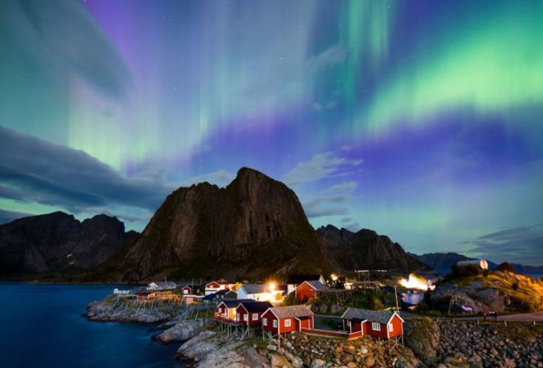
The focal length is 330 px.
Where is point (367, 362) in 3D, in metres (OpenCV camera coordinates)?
(10.63, 20.25, 37.05)

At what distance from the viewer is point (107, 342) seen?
6276 centimetres

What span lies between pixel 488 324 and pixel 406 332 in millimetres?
9910

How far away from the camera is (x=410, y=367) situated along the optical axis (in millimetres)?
36436

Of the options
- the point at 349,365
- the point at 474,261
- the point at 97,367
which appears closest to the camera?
the point at 349,365

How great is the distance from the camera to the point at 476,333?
40649mm

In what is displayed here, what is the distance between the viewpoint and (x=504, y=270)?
7160 centimetres

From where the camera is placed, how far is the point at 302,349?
137ft

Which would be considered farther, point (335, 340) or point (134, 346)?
point (134, 346)

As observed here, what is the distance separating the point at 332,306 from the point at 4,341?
226ft

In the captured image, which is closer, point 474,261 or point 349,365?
point 349,365

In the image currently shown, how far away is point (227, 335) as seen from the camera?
51.8 meters

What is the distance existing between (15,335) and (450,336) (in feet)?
290

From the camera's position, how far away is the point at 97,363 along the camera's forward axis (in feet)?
161

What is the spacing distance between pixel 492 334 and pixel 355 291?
34.1m

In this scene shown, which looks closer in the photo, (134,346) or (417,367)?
(417,367)

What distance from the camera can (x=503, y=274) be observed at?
6417 centimetres

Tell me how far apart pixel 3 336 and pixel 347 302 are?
253 ft

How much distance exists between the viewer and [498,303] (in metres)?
52.4

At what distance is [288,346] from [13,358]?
48.1 metres

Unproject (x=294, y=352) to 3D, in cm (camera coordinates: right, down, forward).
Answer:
(285, 2171, 4147)

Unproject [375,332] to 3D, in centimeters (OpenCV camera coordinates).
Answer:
(1316, 1917, 4236)

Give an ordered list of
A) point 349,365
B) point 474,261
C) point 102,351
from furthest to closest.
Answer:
point 474,261
point 102,351
point 349,365
